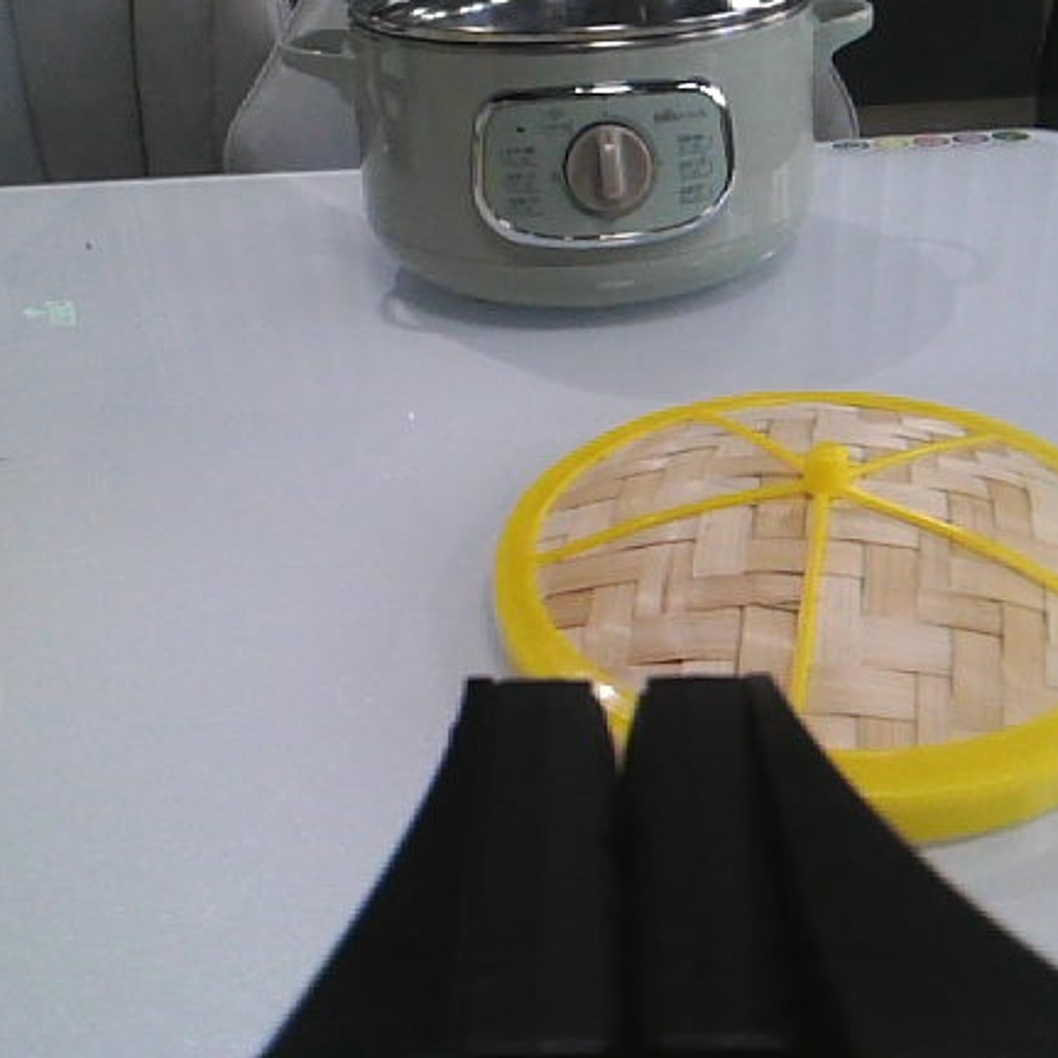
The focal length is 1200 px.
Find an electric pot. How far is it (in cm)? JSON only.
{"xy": [579, 91], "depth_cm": 53.7}
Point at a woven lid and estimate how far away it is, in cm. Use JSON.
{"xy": [949, 591], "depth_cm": 35.6}
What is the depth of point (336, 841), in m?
0.325
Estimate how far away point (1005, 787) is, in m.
0.312
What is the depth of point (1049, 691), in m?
0.333
